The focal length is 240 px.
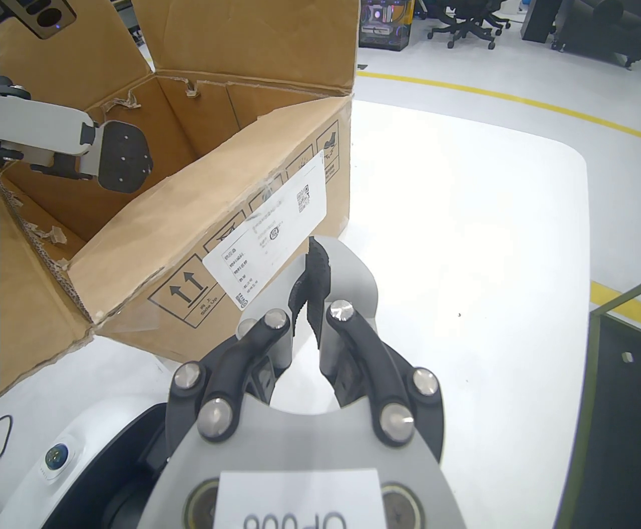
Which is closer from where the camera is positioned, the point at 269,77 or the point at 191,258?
the point at 191,258

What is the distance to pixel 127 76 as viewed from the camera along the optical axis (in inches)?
11.80

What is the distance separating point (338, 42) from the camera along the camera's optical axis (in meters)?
0.173

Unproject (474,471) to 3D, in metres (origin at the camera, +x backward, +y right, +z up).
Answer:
(-0.175, 0.135, -0.169)

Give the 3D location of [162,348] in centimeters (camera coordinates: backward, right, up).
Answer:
(-15.2, -9.2, -5.6)

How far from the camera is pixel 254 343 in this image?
77mm

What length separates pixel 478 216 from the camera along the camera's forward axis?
307 mm

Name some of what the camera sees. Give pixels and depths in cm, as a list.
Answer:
- white tabletop (476, 201): 32.1 cm

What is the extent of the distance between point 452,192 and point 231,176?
316 millimetres

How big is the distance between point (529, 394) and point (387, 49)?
3.217 meters

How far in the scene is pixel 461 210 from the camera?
1.034 feet

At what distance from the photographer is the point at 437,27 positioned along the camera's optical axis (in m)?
2.392

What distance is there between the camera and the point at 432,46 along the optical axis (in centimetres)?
228.8

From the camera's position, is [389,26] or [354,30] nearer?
[354,30]

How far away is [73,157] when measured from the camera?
0.589 feet

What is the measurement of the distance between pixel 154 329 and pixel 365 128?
47.1 cm

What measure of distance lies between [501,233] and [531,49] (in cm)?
353.5

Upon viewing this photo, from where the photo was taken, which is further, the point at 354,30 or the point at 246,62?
the point at 246,62
